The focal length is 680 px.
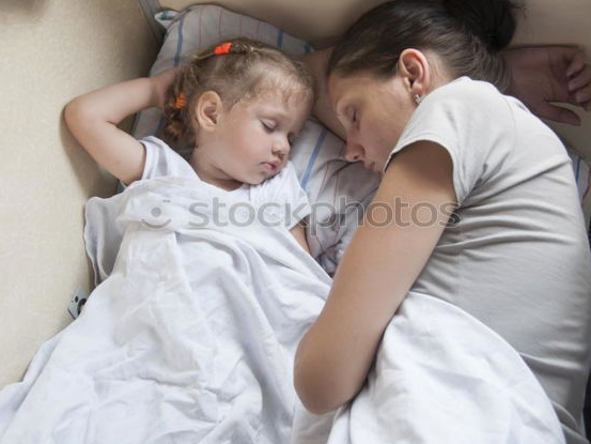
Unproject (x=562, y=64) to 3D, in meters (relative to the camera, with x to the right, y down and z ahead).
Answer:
(0.47, -0.27, 1.19)

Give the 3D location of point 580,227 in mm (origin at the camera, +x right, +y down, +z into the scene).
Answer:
(345, 6, 826)

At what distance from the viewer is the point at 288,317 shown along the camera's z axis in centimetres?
108

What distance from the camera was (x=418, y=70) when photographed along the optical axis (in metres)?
0.98

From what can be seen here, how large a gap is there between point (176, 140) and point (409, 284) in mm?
652

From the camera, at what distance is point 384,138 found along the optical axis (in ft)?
3.29

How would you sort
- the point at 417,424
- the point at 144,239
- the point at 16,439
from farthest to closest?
the point at 144,239 → the point at 16,439 → the point at 417,424

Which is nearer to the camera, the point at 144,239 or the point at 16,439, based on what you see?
the point at 16,439

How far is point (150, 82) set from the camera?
1.24 meters

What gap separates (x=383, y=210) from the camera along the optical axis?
2.56 ft

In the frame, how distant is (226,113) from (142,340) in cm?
42

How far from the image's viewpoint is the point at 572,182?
2.75ft

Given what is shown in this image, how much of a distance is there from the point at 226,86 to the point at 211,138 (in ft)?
0.32

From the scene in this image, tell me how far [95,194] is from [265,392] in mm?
474

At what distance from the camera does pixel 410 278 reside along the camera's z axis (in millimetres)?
792

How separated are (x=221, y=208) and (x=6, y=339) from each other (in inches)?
15.2

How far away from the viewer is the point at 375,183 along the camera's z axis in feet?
4.09

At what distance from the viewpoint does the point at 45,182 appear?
108cm

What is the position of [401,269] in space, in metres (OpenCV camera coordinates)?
(0.12, 0.05, 0.78)

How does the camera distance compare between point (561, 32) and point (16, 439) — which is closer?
point (16, 439)

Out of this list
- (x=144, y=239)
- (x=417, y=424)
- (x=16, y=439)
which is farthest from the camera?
(x=144, y=239)

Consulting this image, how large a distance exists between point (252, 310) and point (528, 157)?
473 mm
